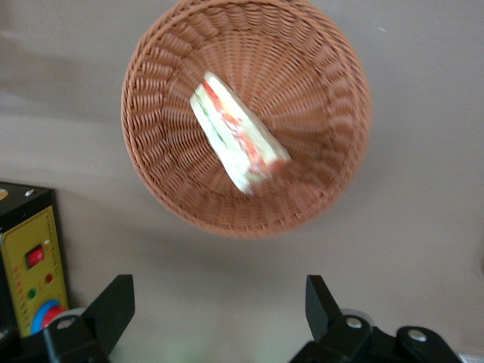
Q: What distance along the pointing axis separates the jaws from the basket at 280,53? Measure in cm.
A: 22.0 centimeters.
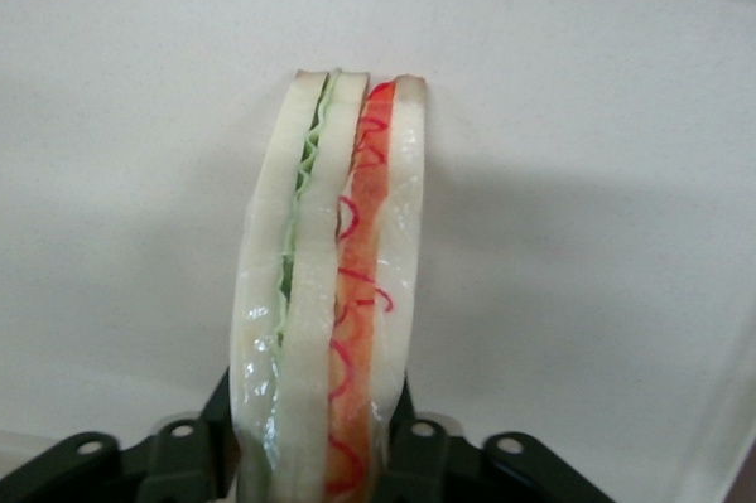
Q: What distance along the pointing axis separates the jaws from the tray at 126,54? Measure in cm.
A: 3.7 centimeters.
